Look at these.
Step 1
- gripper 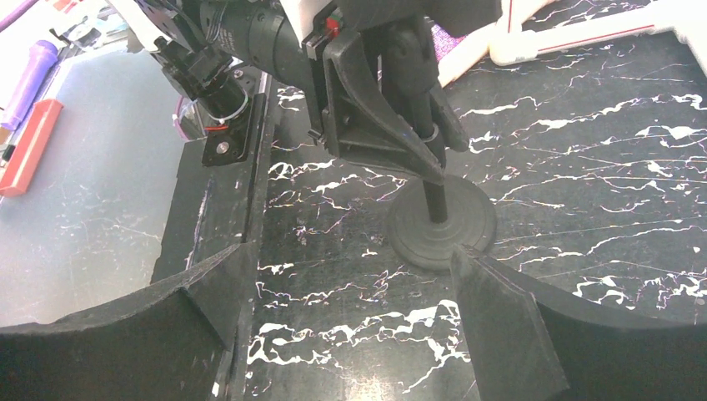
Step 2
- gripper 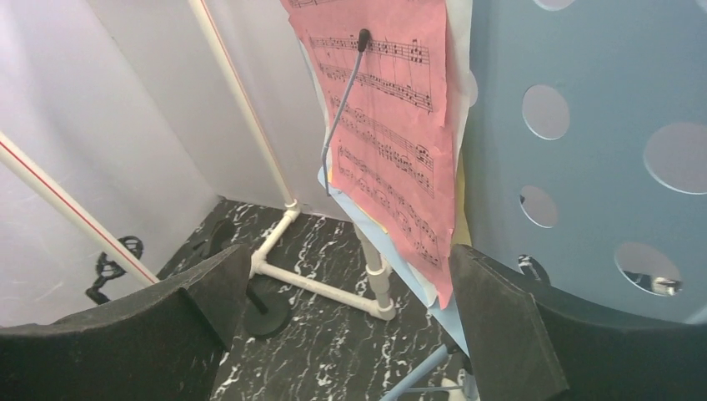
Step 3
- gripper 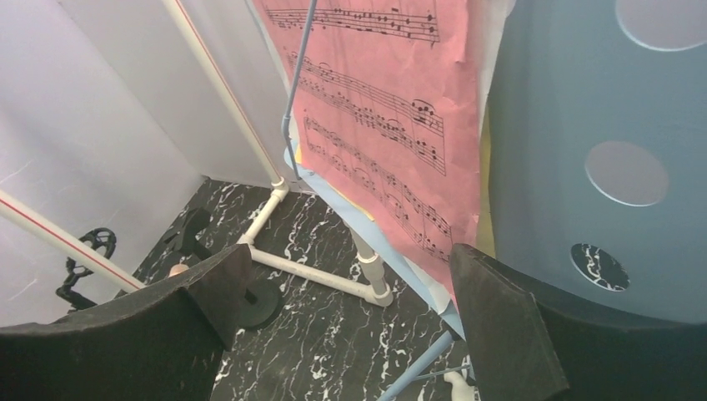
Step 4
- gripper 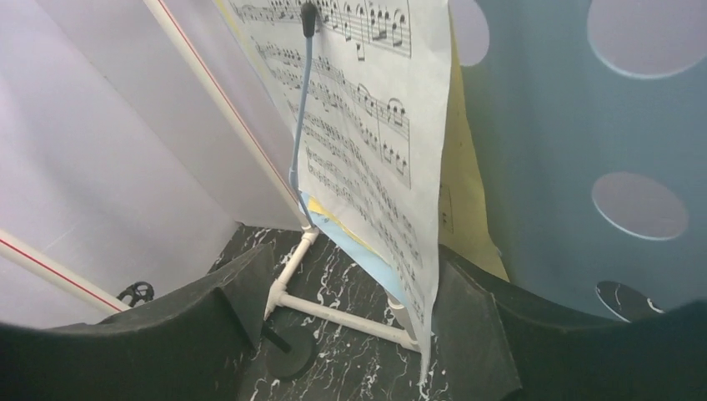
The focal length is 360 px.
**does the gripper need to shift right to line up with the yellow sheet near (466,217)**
Yes.

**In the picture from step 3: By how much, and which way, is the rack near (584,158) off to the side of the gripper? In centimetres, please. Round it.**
right 7

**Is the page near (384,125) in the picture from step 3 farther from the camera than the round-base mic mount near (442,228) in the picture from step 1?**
No.

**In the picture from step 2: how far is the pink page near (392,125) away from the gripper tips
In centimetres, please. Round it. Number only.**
12

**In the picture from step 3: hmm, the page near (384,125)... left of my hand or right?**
right

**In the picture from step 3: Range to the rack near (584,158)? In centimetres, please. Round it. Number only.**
11

